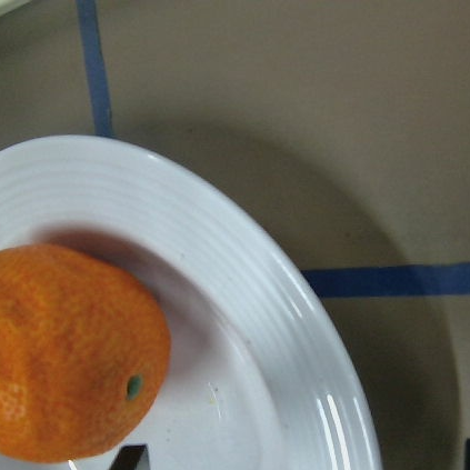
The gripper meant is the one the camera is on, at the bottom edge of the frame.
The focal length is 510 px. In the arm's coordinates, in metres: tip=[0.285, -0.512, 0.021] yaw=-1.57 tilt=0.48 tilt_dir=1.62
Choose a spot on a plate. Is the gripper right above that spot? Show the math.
Plate: at (257, 430)
Going straight down, the gripper lands at: (305, 455)
Gap right in the image ≈ -0.025 m
Gap up in the image ≈ -0.002 m
Image right, in the arm's axes = (cos(yaw), sin(yaw)) = (cos(-1.57), sin(-1.57)) = (0.001, -1.000)
Image up, in the arm's axes = (-sin(yaw), cos(yaw)) = (1.000, 0.001)
Move = gap right × image right + gap up × image up = -0.025 × (0.001, -1.000) + (-0.002) × (1.000, 0.001) = (-0.002, 0.025) m
New position = tip + move = (0.285, -0.512) + (-0.002, 0.025) = (0.283, -0.487) m
Length of the move = √((-0.002)² + 0.025²) = 0.025 m
Lined up (within 0.02 m)? 0.025 ≥ 0.02, so no
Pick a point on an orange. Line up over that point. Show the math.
Orange: at (47, 350)
Going straight down, the gripper lands at: (305, 455)
Gap right in the image ≈ -0.063 m
Gap up in the image ≈ 0.037 m
Image right, in the arm's axes = (cos(yaw), sin(yaw)) = (cos(-1.57), sin(-1.57)) = (0.001, -1.000)
Image up, in the arm's axes = (-sin(yaw), cos(yaw)) = (1.000, 0.001)
Move = gap right × image right + gap up × image up = -0.063 × (0.001, -1.000) + 0.037 × (1.000, 0.001) = (0.037, 0.063) m
New position = tip + move = (0.285, -0.512) + (0.037, 0.063) = (0.322, -0.449) m
Length of the move = √(0.037² + 0.063²) = 0.073 m
Lined up to begin with (within 0.02 m)? 0.073 ≥ 0.02, so no
